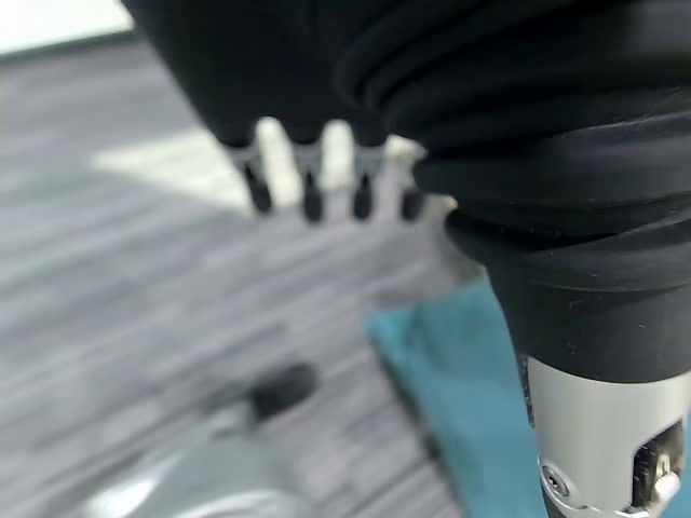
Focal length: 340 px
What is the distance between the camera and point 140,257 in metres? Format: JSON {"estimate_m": 0.601}
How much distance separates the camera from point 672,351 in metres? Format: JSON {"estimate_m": 0.075}
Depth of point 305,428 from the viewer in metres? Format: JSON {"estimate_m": 0.544}
